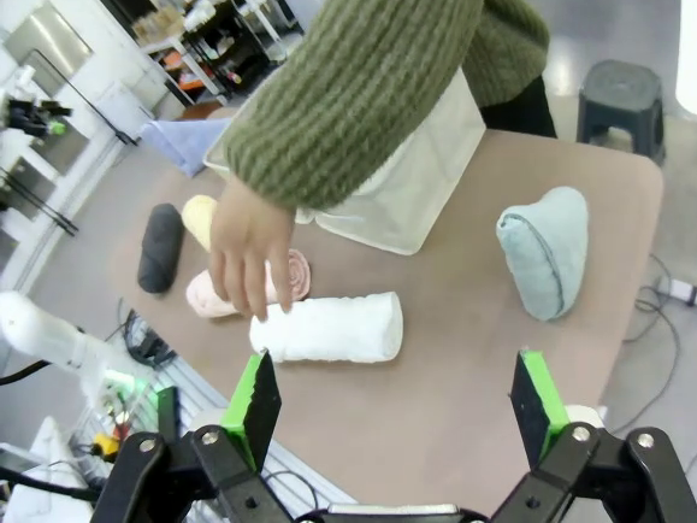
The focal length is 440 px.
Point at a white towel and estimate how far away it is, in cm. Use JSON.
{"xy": [325, 329], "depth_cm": 55.0}
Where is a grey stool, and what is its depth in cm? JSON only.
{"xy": [619, 92], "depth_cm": 126.1}
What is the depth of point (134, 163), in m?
3.48
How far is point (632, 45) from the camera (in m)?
1.87
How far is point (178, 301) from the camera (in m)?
0.81
